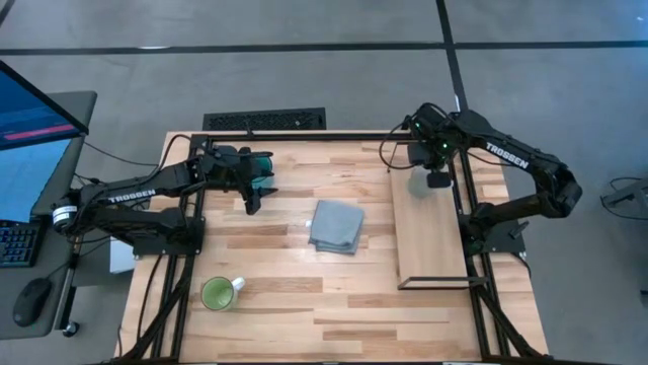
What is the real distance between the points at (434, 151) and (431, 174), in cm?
6.8
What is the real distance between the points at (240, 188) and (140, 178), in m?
0.229
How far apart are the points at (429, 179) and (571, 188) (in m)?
0.308
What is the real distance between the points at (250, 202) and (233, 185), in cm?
6.3
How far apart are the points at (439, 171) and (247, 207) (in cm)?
52.0
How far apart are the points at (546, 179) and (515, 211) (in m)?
0.156
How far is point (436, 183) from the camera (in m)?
0.863
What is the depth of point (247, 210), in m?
0.830
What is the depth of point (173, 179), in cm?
73.4
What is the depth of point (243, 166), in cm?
81.2
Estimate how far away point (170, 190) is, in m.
0.733
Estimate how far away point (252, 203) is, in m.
0.816
